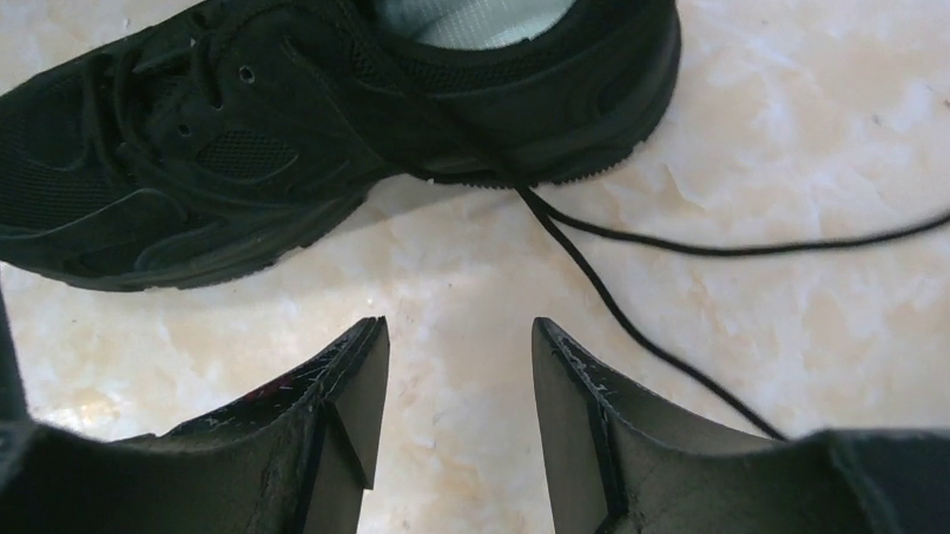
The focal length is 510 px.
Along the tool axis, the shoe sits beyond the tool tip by 4.6 cm.
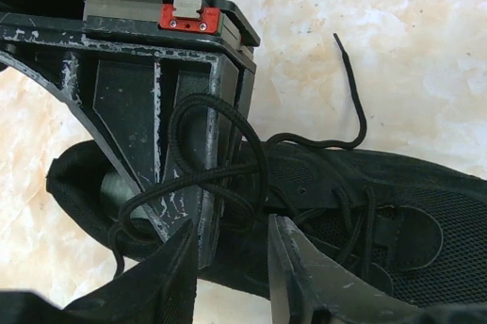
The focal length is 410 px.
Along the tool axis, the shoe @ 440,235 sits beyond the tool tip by 1.1 cm.
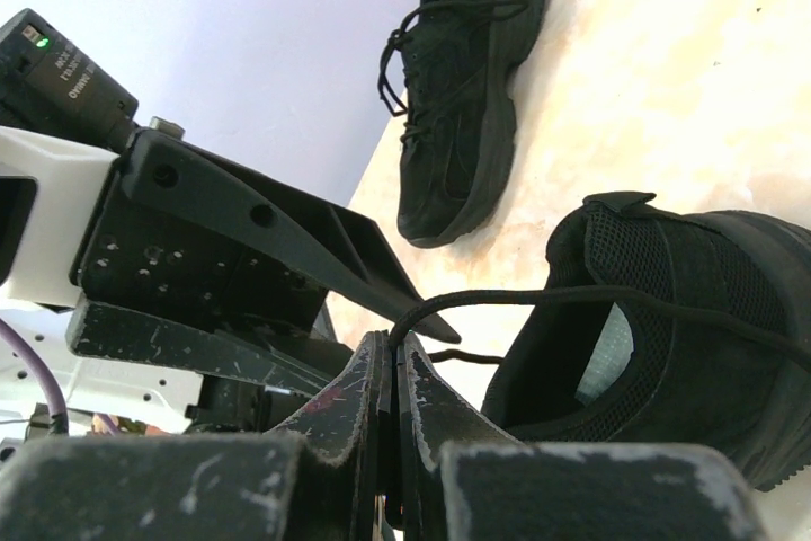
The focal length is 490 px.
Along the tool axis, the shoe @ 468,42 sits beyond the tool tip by 32.4 cm.
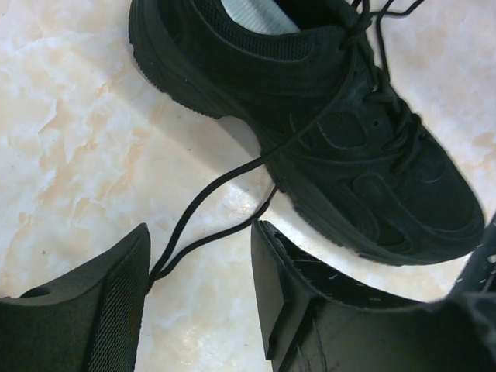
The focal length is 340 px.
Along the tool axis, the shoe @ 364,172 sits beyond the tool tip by 4.9 cm.
